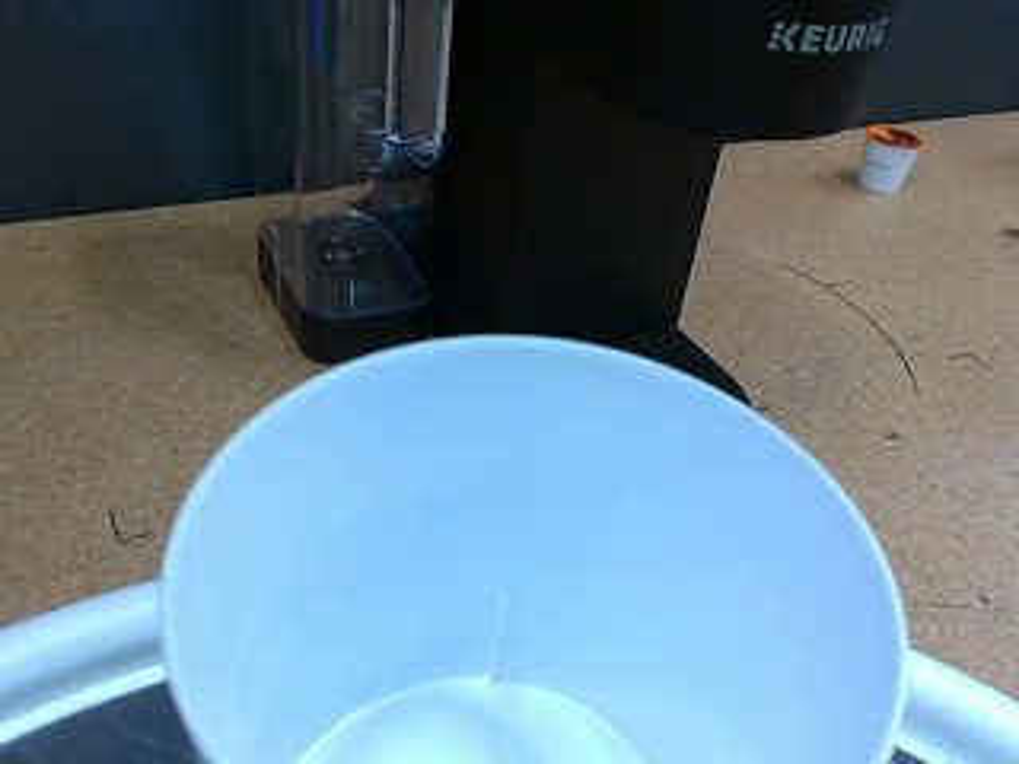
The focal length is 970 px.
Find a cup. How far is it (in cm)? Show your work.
Location: (893, 148)
Endpoints: (884, 188), (896, 129)
Size in pixels = √((896 - 884)² + (188 - 129)²) = 60 px
Physical size ≈ 5.2 cm
Depth = focal length · physical size / size in pixels = 970 · 5.2 / 60 = 84.1 cm
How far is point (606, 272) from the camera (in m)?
0.511
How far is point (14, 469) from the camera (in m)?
0.455
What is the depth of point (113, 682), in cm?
16.7
